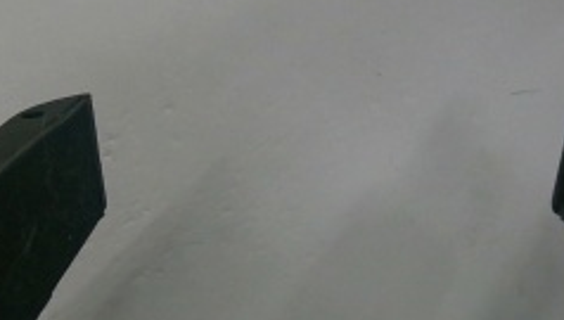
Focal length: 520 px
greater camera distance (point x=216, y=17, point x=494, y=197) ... point x=216, y=17
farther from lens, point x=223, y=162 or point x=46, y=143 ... point x=223, y=162
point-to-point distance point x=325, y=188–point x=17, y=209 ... 7.1cm
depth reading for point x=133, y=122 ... 13.5cm
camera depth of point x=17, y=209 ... 7.5cm
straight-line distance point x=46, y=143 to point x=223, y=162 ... 5.3cm
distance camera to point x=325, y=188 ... 12.6cm
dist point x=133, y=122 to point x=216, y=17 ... 3.9cm
